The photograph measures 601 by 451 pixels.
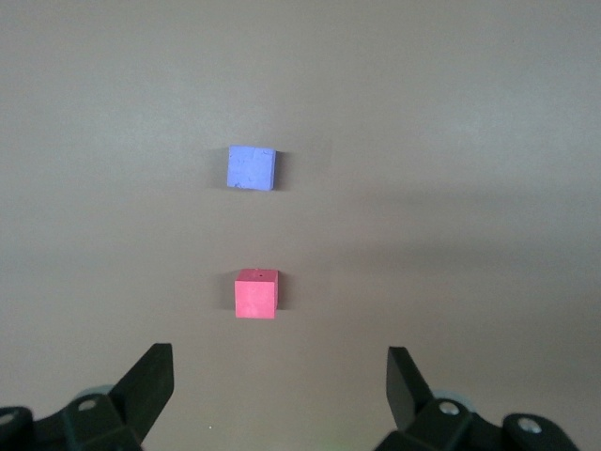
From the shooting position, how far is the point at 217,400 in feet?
2.133

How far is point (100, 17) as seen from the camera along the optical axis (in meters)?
0.533

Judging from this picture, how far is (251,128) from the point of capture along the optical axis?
0.561 m

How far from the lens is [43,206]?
23.03 inches

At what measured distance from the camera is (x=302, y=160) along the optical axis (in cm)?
57.0

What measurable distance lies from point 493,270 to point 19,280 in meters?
0.796

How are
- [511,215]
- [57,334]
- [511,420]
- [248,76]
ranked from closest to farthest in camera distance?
[511,420] → [248,76] → [511,215] → [57,334]

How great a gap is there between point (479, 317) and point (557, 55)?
0.424 m

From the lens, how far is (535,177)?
573mm

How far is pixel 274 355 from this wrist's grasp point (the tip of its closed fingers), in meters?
0.495

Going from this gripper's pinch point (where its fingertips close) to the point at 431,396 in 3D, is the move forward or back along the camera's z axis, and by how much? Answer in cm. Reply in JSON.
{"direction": "back", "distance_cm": 4.7}

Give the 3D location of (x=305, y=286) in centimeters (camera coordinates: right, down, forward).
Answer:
(0.4, 9.4, 60.8)

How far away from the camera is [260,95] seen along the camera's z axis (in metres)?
0.552

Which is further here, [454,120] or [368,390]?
[368,390]

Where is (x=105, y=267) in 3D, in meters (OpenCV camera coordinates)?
(-0.330, 0.063, 0.604)

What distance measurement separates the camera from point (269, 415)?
0.655 m

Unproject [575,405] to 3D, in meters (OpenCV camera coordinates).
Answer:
(0.486, 0.315, 0.647)

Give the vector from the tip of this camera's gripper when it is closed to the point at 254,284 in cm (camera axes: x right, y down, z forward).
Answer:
(-6.2, 1.9, 38.1)

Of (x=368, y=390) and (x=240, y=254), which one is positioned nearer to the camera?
(x=240, y=254)

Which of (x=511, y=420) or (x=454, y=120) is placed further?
(x=454, y=120)

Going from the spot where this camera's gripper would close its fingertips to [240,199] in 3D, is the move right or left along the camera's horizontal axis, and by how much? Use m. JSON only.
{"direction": "left", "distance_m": 0.090}

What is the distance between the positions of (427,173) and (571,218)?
0.817 feet

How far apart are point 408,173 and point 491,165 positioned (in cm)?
13.1

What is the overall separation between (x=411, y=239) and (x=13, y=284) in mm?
671

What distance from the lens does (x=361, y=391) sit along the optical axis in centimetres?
64.5

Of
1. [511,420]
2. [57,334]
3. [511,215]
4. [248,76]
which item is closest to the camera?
[511,420]

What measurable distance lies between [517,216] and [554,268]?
112mm
